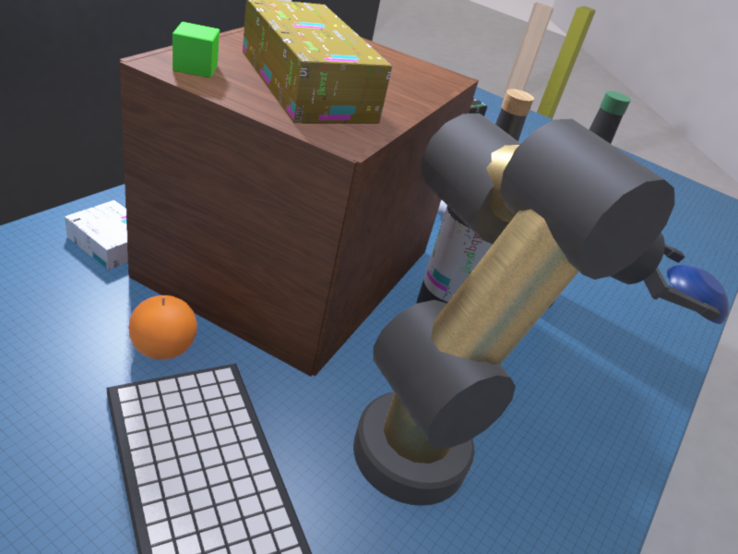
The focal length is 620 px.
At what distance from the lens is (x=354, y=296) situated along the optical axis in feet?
2.286

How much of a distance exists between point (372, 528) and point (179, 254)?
0.358 m

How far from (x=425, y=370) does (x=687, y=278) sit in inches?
14.42

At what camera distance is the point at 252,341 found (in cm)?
70.8

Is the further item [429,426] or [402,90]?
[402,90]

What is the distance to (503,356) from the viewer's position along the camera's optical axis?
0.526 metres

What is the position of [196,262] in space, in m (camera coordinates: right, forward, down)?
(-0.191, 0.688, -0.016)

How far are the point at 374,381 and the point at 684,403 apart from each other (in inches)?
15.75

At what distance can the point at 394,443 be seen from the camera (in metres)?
0.587

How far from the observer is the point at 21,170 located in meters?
1.066

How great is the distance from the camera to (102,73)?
110.0cm

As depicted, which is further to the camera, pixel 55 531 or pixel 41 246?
pixel 41 246

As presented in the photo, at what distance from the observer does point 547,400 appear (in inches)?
29.02

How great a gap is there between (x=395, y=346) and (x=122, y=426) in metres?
0.266

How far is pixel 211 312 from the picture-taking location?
28.26 inches

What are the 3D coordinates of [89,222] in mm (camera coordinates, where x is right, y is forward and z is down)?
(-350, 777, -68)

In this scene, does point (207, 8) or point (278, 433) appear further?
point (207, 8)
